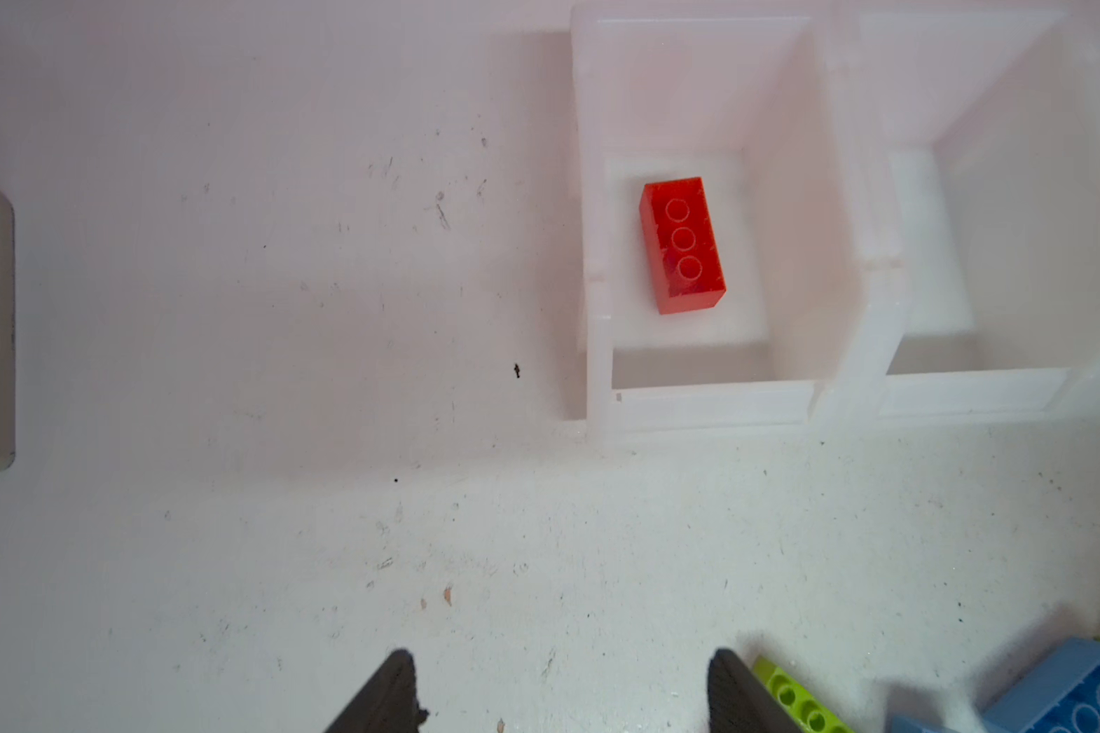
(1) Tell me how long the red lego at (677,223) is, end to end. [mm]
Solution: Along its longest axis, the red lego at (677,223) measures 67 millimetres.
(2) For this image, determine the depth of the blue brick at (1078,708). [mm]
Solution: The depth of the blue brick at (1078,708) is 214 millimetres.
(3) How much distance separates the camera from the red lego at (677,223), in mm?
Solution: Seen from the camera, the red lego at (677,223) lies at a depth of 254 millimetres.
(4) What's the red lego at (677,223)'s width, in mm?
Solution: From the image, the width of the red lego at (677,223) is estimated at 36 millimetres.
